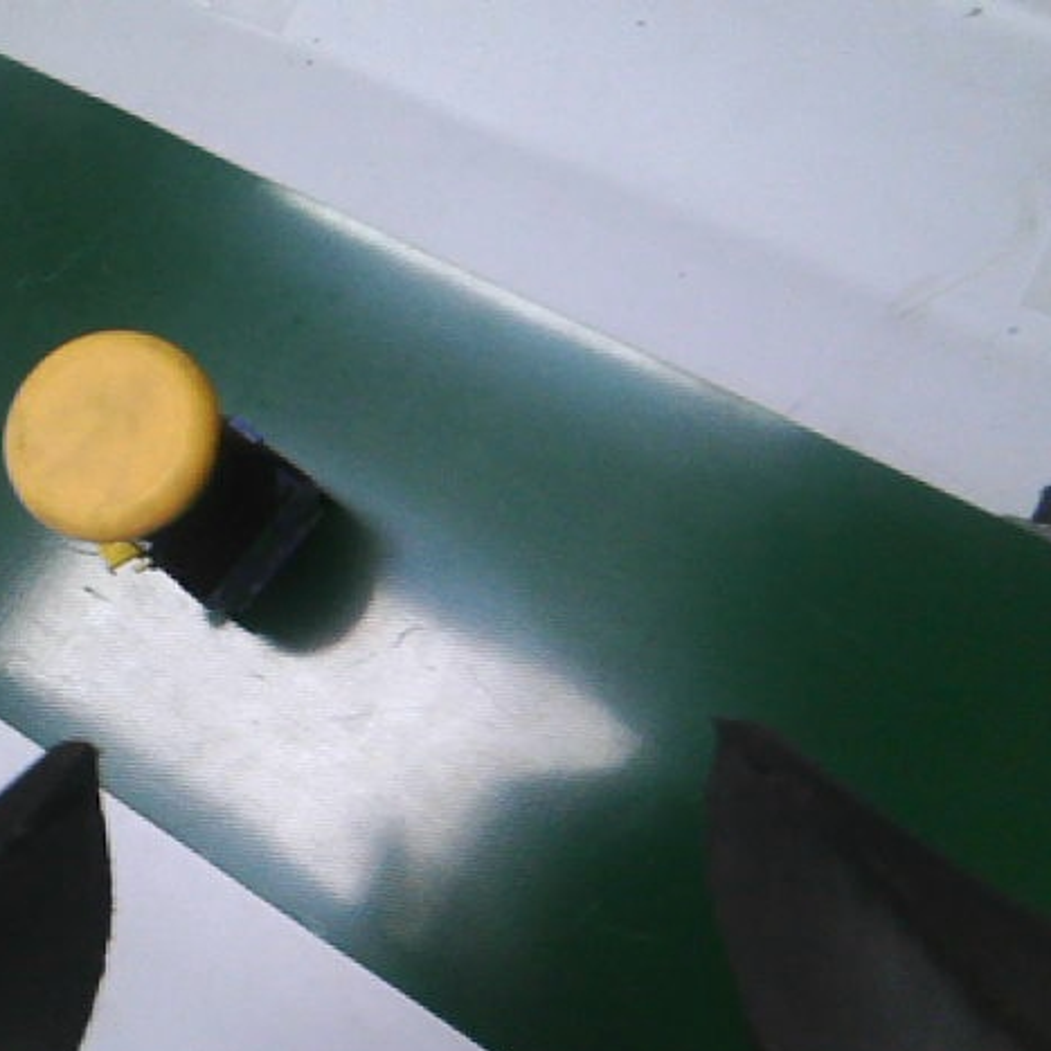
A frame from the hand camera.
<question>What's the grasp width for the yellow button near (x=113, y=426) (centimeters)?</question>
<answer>3.6 cm</answer>
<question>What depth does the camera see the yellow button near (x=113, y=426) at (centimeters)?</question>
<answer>18.2 cm</answer>
